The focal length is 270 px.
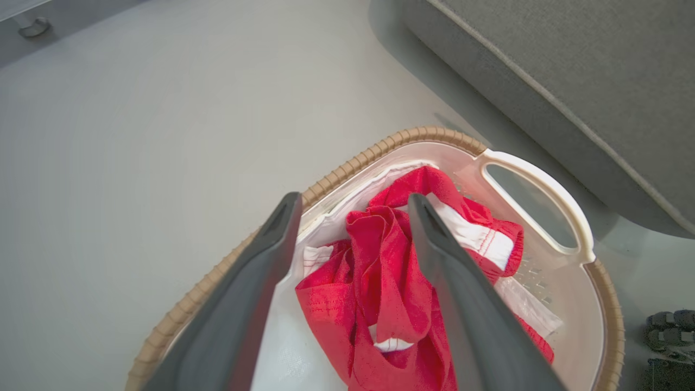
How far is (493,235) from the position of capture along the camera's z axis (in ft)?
0.576

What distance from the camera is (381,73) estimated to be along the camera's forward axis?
405 millimetres

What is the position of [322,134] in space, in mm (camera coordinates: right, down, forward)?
(-32, -70, 352)

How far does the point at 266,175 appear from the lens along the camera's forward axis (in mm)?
320

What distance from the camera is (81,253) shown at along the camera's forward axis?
25.5cm

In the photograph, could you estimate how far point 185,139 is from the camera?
314 mm

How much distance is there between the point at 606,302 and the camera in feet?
0.602

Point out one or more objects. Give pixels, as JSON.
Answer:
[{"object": "basket handle", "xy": [543, 185]}]

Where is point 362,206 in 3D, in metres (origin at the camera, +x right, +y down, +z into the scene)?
(0.013, 0.017, 0.223)

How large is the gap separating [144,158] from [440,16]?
1.275 feet

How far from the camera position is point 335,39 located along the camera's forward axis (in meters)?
0.411

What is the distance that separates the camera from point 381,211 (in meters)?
0.206

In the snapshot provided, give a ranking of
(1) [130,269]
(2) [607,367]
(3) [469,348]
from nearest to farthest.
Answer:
(3) [469,348]
(2) [607,367]
(1) [130,269]

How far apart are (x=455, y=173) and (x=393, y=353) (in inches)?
5.79

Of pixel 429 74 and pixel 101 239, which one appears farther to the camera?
pixel 429 74

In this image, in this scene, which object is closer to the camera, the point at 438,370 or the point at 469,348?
the point at 469,348

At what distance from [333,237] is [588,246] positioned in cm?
19.0

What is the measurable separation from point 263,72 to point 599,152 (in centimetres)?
43.1
